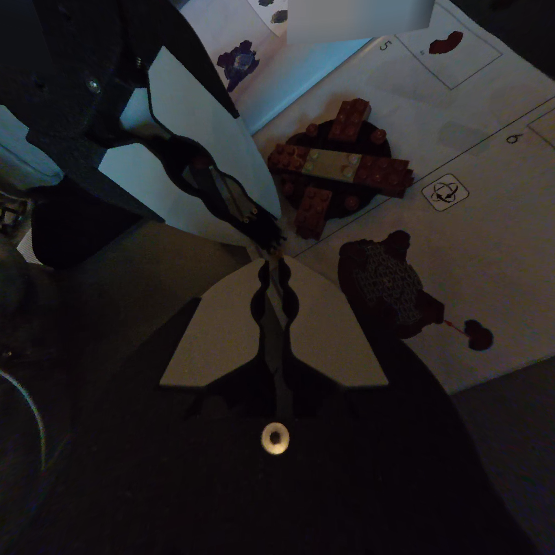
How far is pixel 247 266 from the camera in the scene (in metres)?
0.115

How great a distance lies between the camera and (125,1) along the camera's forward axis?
0.316 feet

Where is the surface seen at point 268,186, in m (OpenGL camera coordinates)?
(-0.005, 0.052, -0.133)

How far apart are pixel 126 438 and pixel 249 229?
11.2cm

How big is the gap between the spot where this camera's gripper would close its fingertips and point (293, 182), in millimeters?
52

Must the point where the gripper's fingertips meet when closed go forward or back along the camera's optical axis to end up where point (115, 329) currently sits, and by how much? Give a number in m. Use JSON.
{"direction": "forward", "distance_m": 0.051}

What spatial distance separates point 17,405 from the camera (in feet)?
0.504

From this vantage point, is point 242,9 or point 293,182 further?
point 242,9

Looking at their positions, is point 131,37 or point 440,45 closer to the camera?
point 131,37

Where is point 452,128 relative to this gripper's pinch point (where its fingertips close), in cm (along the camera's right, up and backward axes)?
(9.5, 6.9, 1.9)

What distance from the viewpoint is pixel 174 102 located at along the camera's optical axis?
0.365ft

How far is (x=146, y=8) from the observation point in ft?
0.320

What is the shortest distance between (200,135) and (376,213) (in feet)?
0.335

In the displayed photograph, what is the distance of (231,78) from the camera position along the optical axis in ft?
0.630

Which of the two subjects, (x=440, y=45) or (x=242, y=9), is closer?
(x=440, y=45)

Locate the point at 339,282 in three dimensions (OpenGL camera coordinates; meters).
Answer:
(0.036, -0.003, -0.133)

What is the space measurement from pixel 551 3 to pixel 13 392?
373 millimetres

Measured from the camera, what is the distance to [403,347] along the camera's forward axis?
0.243 feet

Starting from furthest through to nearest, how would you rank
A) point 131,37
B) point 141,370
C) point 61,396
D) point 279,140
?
point 61,396
point 279,140
point 131,37
point 141,370

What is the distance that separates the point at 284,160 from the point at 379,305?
0.342ft

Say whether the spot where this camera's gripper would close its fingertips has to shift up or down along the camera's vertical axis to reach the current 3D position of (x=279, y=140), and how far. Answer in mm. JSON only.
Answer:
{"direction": "up", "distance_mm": 86}

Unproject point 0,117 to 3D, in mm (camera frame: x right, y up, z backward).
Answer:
(-200, 115, -168)

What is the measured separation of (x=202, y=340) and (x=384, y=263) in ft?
0.328

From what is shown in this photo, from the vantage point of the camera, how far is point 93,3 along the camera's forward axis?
9.4 cm

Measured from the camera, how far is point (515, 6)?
0.119 metres

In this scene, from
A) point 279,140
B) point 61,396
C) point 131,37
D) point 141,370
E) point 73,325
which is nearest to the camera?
point 141,370

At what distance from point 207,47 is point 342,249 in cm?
23.0
